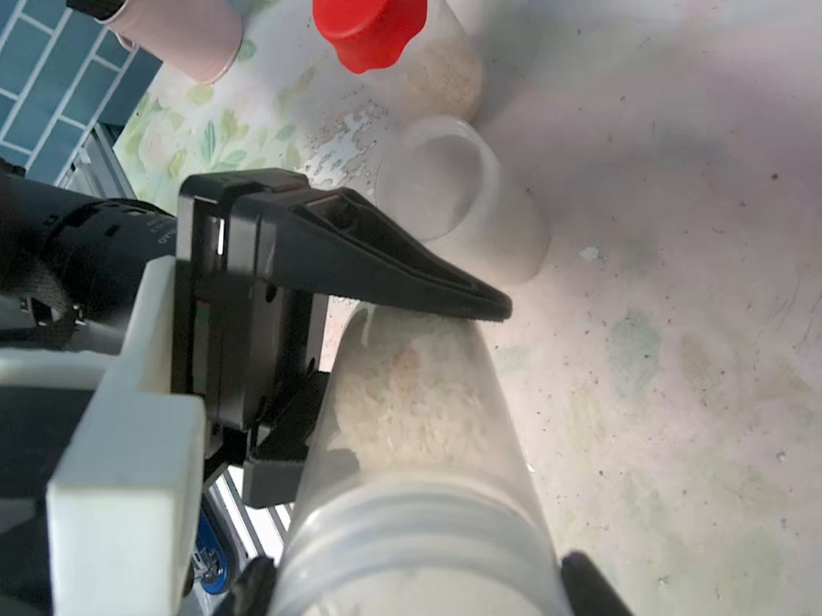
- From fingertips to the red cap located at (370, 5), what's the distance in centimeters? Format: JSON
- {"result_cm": 28}
